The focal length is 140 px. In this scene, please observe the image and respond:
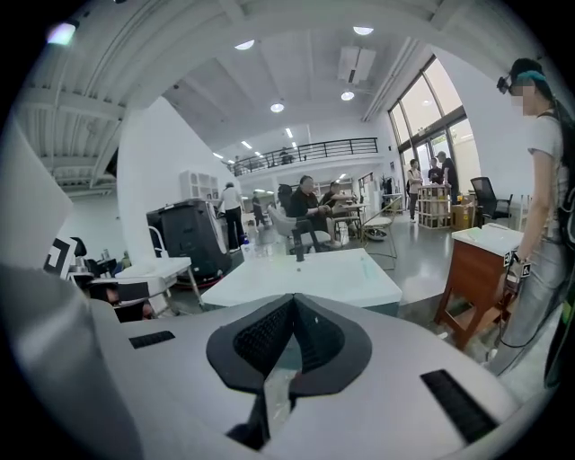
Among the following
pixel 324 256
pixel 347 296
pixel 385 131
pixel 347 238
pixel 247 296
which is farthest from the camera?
pixel 385 131

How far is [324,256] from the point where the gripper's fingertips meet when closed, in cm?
61.9

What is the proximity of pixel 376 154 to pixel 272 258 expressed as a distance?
22.312 ft

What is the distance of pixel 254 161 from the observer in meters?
5.812

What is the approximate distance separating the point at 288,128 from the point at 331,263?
655.9 centimetres

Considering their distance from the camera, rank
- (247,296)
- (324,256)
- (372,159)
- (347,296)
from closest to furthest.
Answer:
1. (347,296)
2. (247,296)
3. (324,256)
4. (372,159)

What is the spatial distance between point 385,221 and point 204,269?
2073 mm

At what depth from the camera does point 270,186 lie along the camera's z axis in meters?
6.156

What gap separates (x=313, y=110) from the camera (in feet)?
15.240

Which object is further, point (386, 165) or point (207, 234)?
point (386, 165)

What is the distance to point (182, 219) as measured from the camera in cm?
126.3

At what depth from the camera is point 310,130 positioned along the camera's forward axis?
5.313m

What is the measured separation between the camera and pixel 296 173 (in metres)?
5.888

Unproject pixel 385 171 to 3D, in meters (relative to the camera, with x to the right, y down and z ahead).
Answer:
(3.955, -2.551, 4.982)

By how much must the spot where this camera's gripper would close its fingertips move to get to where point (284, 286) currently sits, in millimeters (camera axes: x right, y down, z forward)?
(-32, 160, 385)

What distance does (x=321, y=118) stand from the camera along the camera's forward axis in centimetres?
494.4

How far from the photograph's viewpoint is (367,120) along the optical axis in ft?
15.782

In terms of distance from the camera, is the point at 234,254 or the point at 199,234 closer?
the point at 199,234

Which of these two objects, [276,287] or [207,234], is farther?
[207,234]

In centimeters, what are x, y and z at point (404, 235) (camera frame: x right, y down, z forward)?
(199.2, 10.7, 206.7)

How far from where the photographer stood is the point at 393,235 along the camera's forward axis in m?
2.187

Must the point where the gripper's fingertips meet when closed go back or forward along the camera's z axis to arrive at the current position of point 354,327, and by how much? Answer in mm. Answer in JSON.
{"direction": "back", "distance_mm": 48}

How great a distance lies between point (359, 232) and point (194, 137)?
4.452 m

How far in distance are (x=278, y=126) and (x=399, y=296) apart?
680.6 centimetres

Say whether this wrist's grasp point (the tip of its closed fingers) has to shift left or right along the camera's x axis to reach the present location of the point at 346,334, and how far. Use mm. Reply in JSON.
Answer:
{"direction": "right", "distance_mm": 33}

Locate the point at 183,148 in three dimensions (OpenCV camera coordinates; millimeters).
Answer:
(-2464, -1808, 2256)

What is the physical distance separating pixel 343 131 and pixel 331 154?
49.92 inches
